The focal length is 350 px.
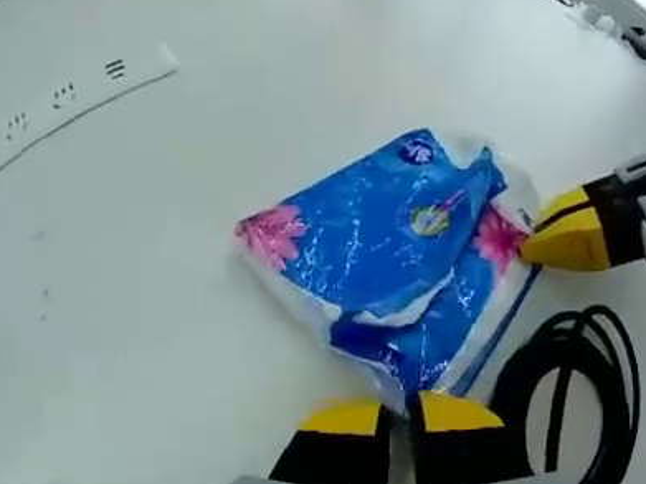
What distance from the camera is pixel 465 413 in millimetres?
89

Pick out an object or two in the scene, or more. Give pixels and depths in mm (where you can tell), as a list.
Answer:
- blue tissue pack (389,253): 140 mm
- white table (194,63): 201 mm
- black cable (564,385)

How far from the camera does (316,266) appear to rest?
0.443 feet

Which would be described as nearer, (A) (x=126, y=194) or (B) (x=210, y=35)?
(A) (x=126, y=194)

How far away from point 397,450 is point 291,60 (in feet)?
0.76

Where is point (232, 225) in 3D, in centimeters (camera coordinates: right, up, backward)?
(-4.0, 0.7, -14.9)

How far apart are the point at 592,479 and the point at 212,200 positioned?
0.22 m

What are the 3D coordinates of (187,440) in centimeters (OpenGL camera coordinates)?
(-5.3, -6.9, -10.5)

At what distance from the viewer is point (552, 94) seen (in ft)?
0.90

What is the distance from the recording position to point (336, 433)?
8.5cm

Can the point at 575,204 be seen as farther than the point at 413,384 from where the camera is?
Yes

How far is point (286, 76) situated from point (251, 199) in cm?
9.8

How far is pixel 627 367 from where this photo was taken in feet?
0.45

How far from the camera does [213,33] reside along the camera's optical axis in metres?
0.22

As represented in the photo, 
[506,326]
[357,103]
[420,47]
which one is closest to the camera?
[506,326]

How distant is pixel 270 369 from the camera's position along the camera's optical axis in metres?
0.12

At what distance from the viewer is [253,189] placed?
0.16 metres

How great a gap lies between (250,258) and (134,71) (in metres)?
0.16
